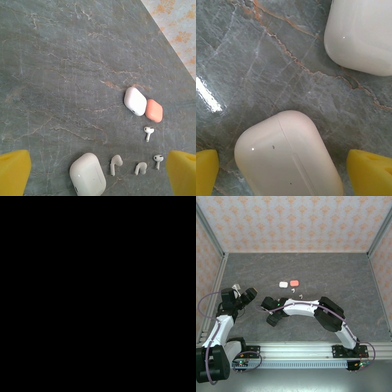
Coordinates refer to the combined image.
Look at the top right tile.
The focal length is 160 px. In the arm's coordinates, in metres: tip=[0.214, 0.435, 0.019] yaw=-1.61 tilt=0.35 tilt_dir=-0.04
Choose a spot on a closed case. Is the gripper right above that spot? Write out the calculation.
Closed case: pixel (288, 155)
Where the gripper would land: (282, 156)
Offset right in the picture ≈ 0.003 m
Offset up in the picture ≈ 0.011 m
Picture right, in the arm's axes = (cos(yaw), sin(yaw)) = (cos(-1.61), sin(-1.61)) = (-0.039, -0.999)
Picture up, in the arm's axes = (-sin(yaw), cos(yaw)) = (0.999, -0.039)
Move = offset right · picture right + offset up · picture up = 0.003 · (-0.039, -0.999) + 0.011 · (0.999, -0.039) = (0.011, -0.003) m
Target = tip + move = (0.214, 0.435) + (0.011, -0.003) = (0.225, 0.432) m
Length of the move = √(0.011² + (-0.003)²) = 0.011 m
Lined up (within 0.02 m)? 0.011 < 0.02, so yes
